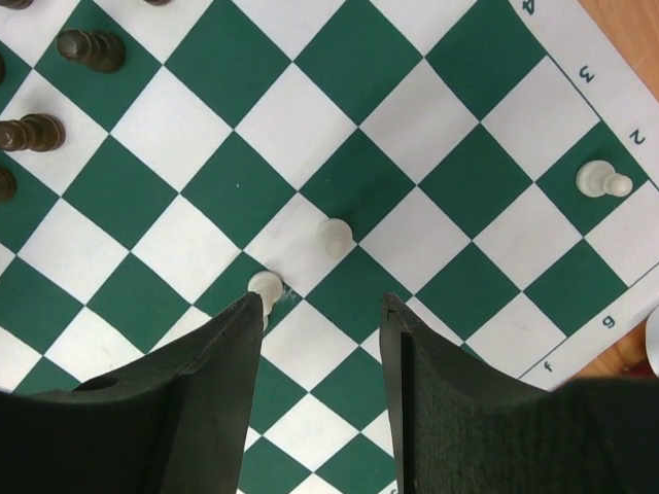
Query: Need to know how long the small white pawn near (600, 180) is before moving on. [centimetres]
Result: around 2.2 centimetres
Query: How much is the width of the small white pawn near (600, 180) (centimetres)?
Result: Something like 1.5 centimetres.
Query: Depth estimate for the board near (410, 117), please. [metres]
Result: Close to 0.185 metres.
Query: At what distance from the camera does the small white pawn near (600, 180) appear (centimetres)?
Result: Looks like 18.6 centimetres.
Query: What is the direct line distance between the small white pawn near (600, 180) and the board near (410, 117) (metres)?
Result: Best guess: 0.085 metres.
